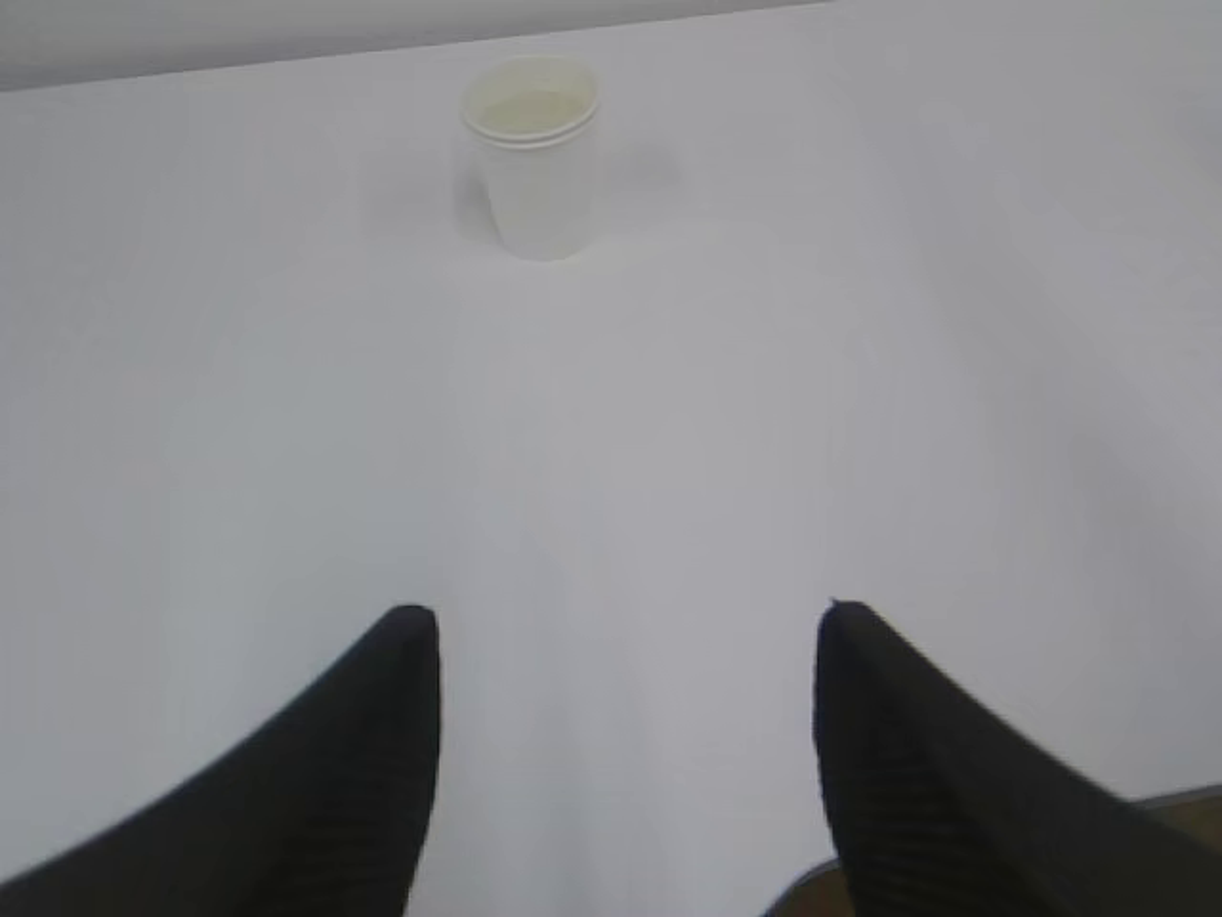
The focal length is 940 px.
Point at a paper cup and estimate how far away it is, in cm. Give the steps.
Location: (527, 113)
Edge pixels: (529, 58), (529, 258)
Size in the image = 258 - 58 = 200 px
True size ≈ 10.3 cm
Depth = focal length * true size / size in the image = 940 * 10.3 / 200 = 48.4 cm
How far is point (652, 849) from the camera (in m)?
0.325
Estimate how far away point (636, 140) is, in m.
0.588
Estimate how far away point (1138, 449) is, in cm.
42.3
